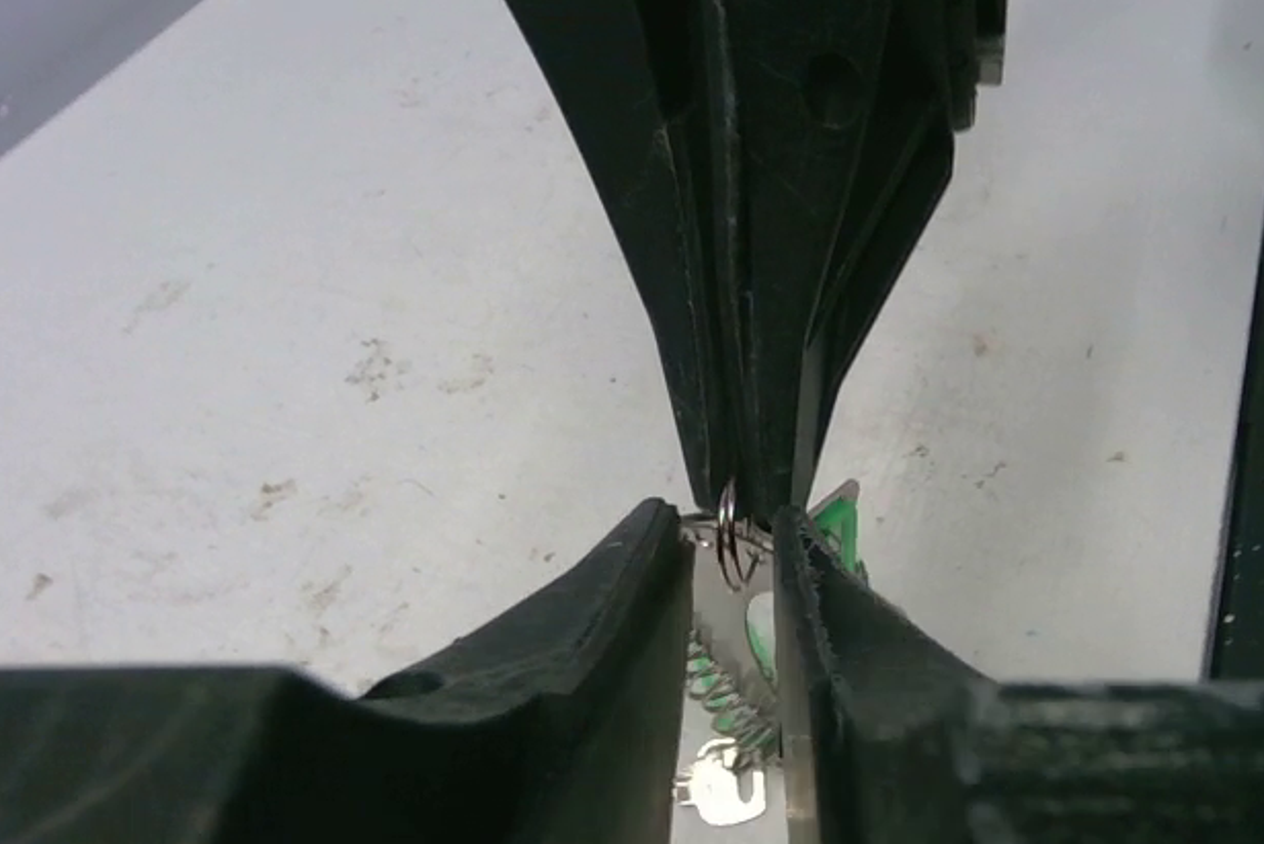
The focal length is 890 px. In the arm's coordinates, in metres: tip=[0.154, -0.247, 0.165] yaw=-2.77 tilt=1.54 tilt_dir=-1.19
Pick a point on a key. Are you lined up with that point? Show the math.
Key: at (706, 785)
Spot straight below the gripper: (797, 778)
Error right in the picture ≈ -0.027 m
Error up in the picture ≈ -0.003 m
Picture right, in the arm's axes = (cos(yaw), sin(yaw)) = (cos(-2.77), sin(-2.77)) = (-0.932, -0.363)
Picture up, in the arm's axes = (-sin(yaw), cos(yaw)) = (0.363, -0.932)
Move = error right × picture right + error up × picture up = -0.027 × (-0.932, -0.363) + (-0.003) × (0.363, -0.932) = (0.024, 0.013) m
Target = tip + move = (0.154, -0.247) + (0.024, 0.013) = (0.178, -0.234) m
Length of the move = √(0.024² + 0.013²) = 0.027 m
Lined up (within 0.02 m)? 0.027 ≥ 0.02, so no
